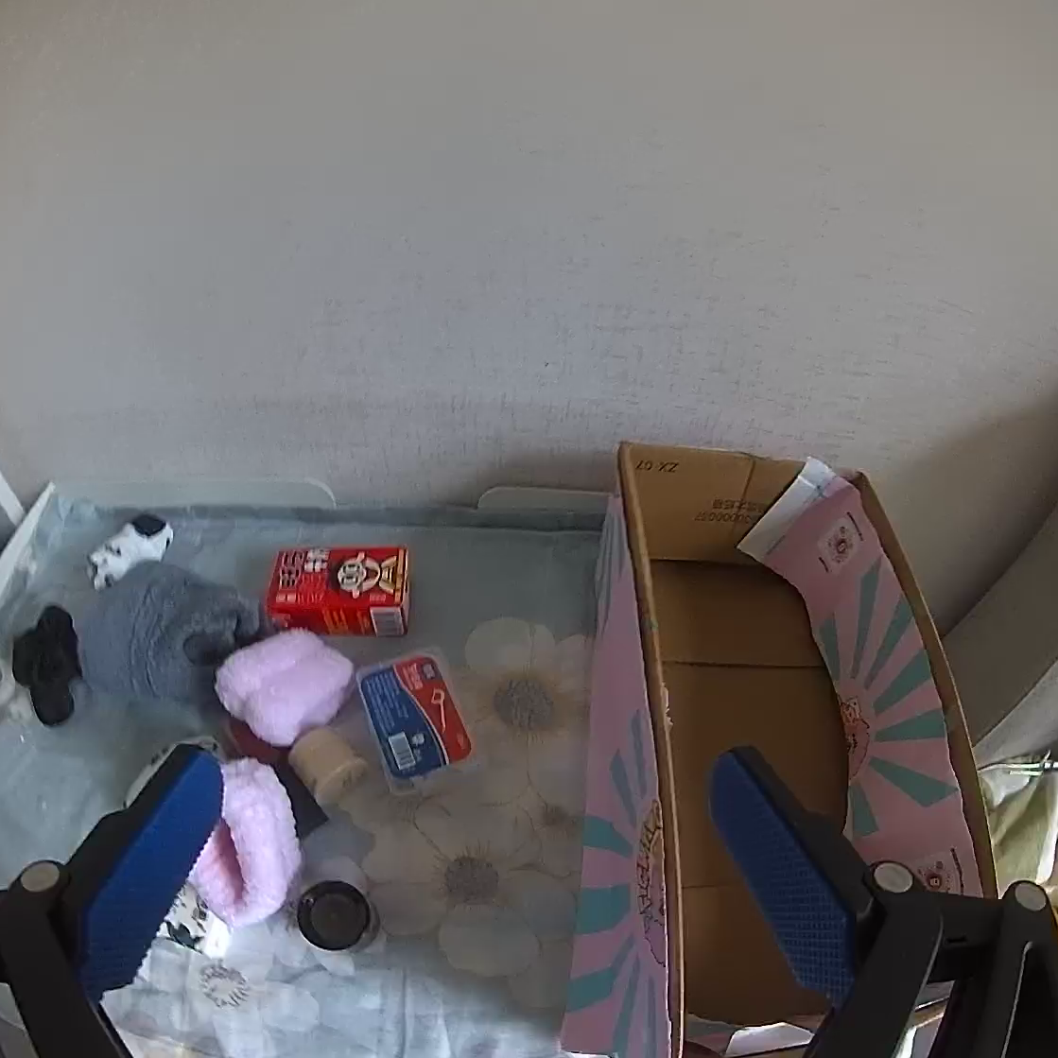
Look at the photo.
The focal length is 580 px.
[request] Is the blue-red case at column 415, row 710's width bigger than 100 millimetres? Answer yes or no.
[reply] no
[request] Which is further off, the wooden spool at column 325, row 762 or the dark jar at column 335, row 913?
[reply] wooden spool
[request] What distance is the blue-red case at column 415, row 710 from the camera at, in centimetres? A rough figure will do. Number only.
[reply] 30
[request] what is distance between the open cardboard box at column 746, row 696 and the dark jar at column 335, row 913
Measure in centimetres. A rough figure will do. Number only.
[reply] 27
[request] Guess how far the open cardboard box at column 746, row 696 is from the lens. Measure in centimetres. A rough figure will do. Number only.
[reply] 32
